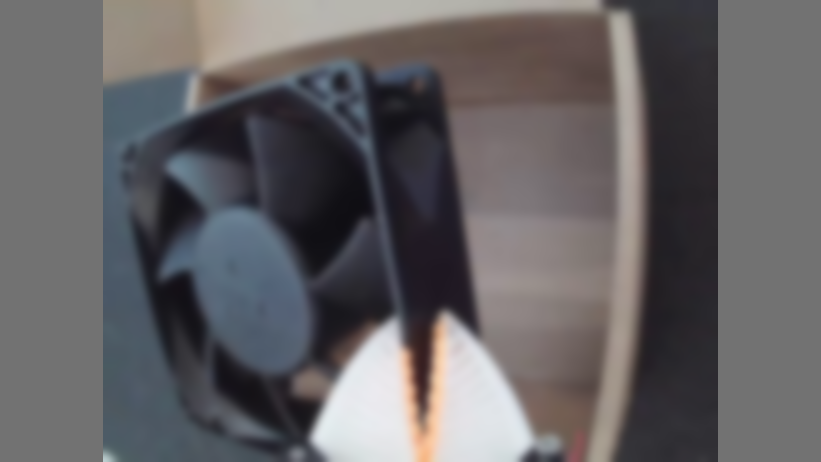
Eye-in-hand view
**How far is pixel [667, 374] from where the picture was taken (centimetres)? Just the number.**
19.2

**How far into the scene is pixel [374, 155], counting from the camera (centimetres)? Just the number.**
12.0

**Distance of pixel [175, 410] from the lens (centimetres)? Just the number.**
33.2

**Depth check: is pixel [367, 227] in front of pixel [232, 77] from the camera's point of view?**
Yes.

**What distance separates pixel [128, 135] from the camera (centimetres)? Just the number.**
37.2

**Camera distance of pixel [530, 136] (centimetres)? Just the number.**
22.0

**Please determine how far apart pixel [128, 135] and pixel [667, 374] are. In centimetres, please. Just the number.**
41.7

